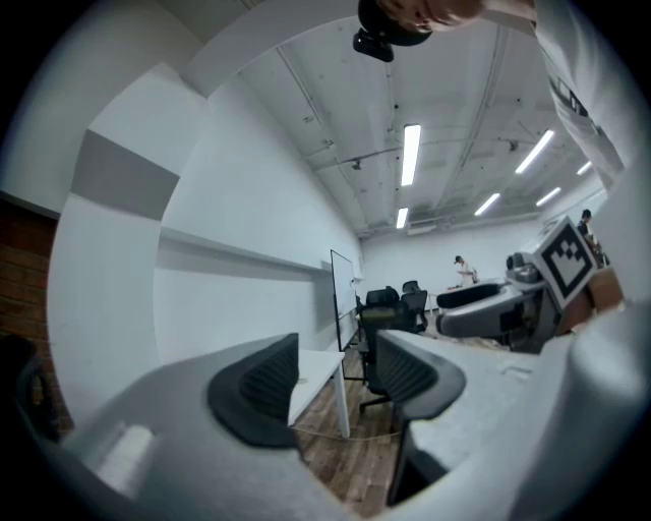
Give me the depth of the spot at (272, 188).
Estimated at 1.153 m.
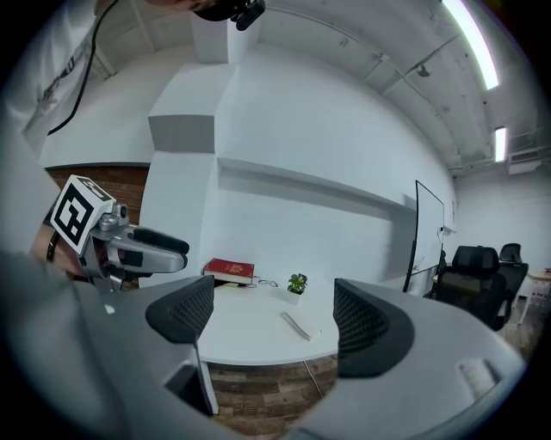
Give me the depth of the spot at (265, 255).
Estimated at 0.835 m.
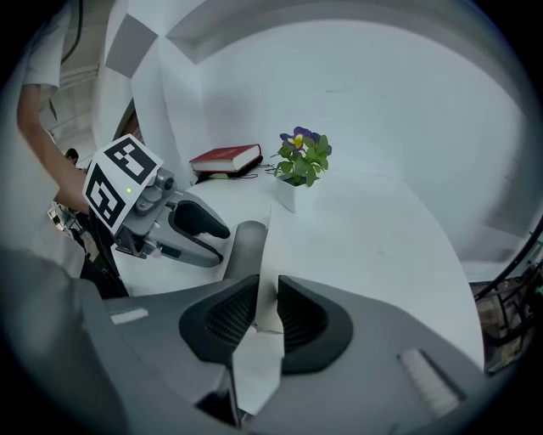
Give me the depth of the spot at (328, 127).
Estimated at 0.357 m.
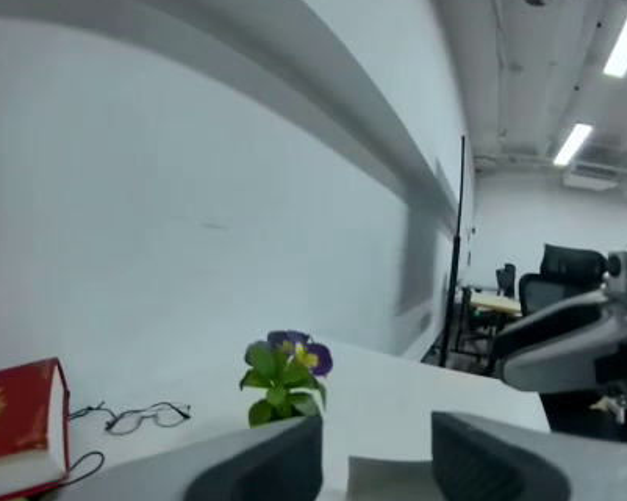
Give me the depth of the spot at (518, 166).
Estimated at 2.843 m.
